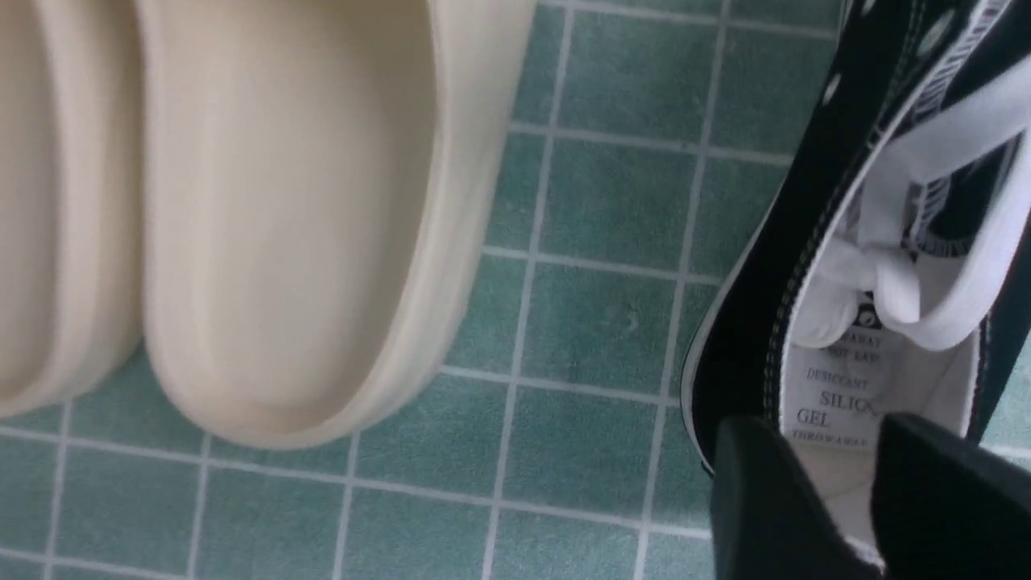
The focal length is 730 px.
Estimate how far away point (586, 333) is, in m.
0.23
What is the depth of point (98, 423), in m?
0.25
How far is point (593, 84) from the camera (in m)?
0.23
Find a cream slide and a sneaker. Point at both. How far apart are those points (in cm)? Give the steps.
Cream slide: pixel (331, 101), depth ~ 21.8 cm
Sneaker: pixel (828, 365), depth ~ 20.8 cm
Gap across the image ~ 16.4 cm
Depth gap = 21.8 - 20.8 = 1.0 cm
Straight-line distance = sqrt(gap across the image**2 + depth gap**2) = sqrt(16.4**2 + 1.0**2) = 16.4 cm
